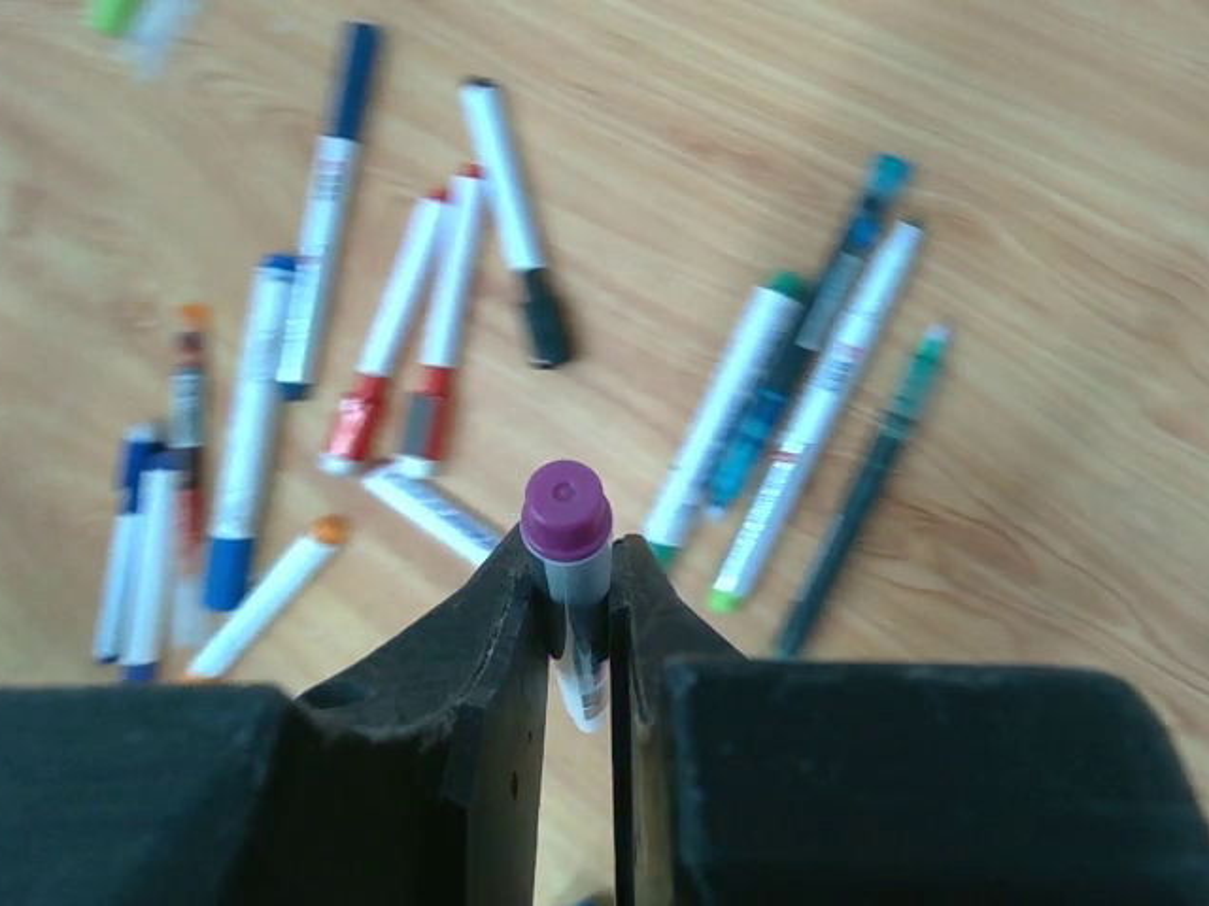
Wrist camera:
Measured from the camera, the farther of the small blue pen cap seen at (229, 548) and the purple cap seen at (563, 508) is the small blue pen cap.
